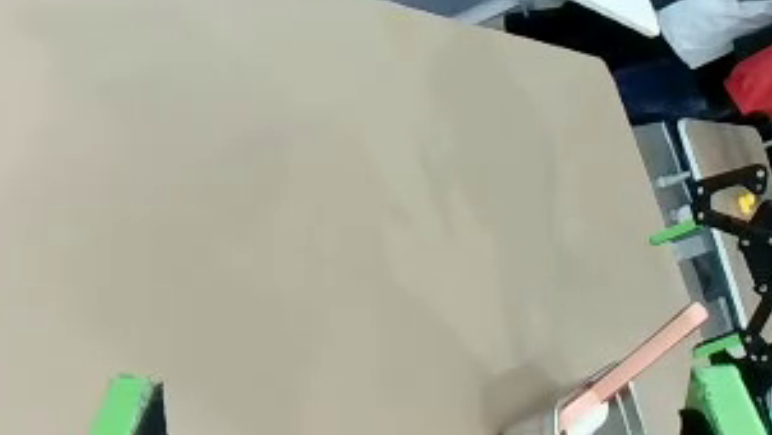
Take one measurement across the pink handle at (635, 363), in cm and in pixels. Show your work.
Physical span ~ 13.8 cm
Endpoints: (561, 424), (703, 308)
Span in pixels = sqrt((703 - 561)**2 + (424 - 308)**2) = 183 px
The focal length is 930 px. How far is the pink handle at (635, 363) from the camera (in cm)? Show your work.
Distance from the camera = focal length * physical span / span in pixels = 930 * 13.8 / 183 = 70.1 cm
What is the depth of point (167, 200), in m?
0.48
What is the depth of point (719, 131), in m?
2.28
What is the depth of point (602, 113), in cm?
117.6
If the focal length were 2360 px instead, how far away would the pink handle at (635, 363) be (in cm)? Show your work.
Distance from the camera = focal length * physical span / span in pixels = 2360 * 13.8 / 183 = 178.0 cm
